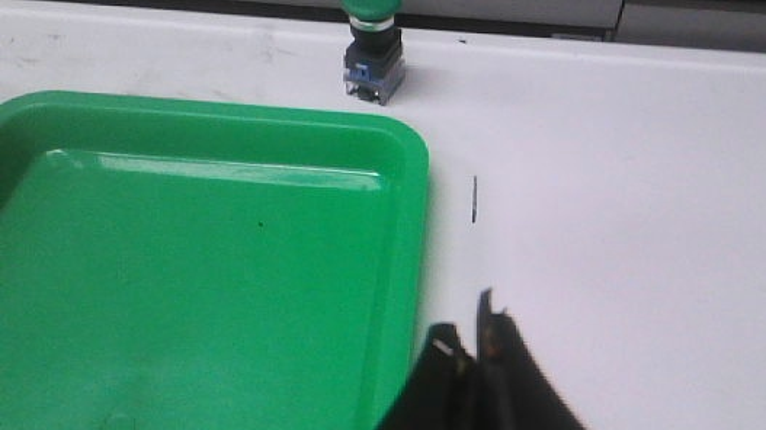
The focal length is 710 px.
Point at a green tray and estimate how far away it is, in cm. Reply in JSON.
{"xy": [211, 259], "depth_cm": 39.4}
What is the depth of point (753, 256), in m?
0.423
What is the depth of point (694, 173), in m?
0.466
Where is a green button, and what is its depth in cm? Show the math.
Pixel: (369, 0)
Opposite edges: (342, 0), (400, 0)
Apparent span = 400 - 342 = 58 px
Physical span ≈ 3.5 cm
Distance from the camera = focal length · physical span / apparent span = 710 · 3.5 / 58 = 42.8 cm
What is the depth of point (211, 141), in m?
0.434
